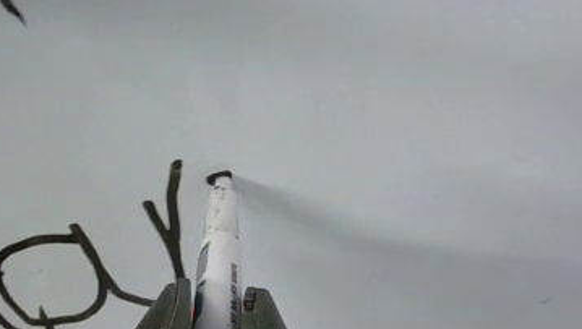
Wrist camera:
A string stretched from the point at (177, 83) to the point at (7, 104) would measure 4.2 centimeters.
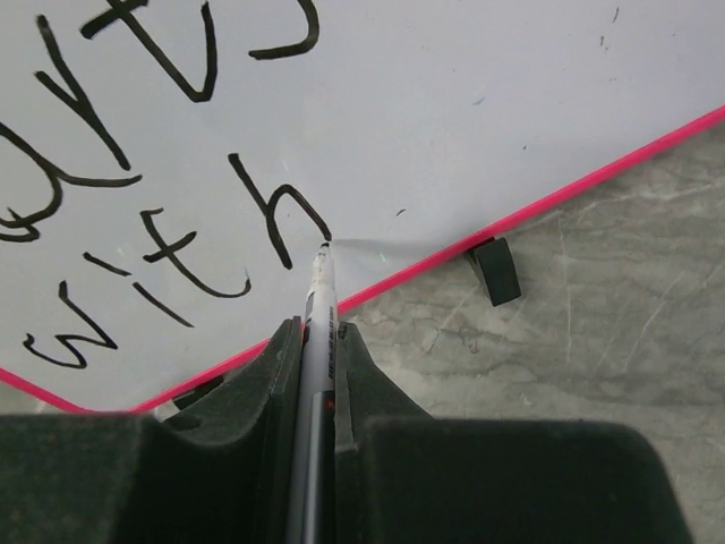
A string stretched from the point at (562, 331) to the point at (269, 349) would measure 15.7 centimeters.
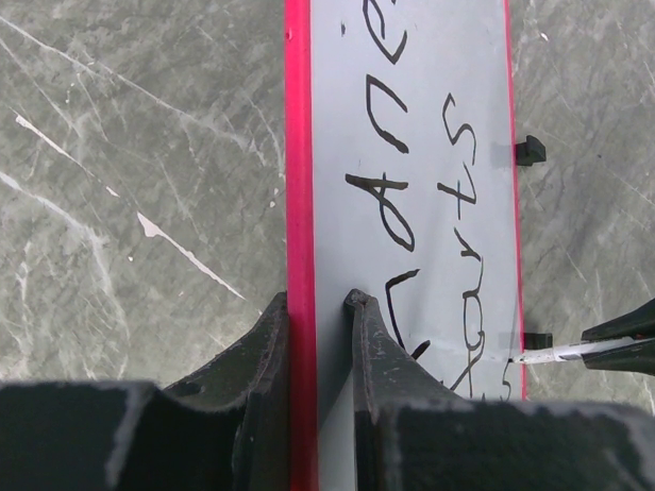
A string stretched from the point at (210, 173) to the point at (483, 337) would measure 22.8 centimeters.
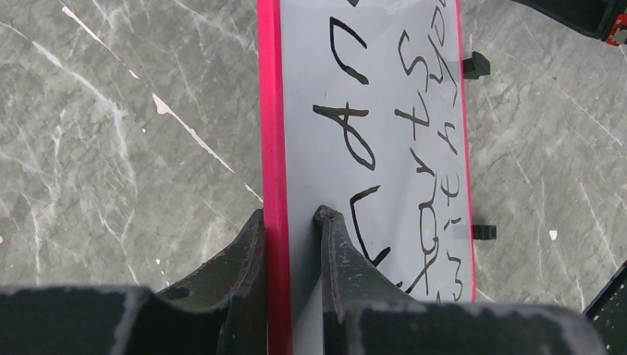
A string stretched from the point at (562, 96) to the point at (244, 169) would measure 31.8 centimeters.
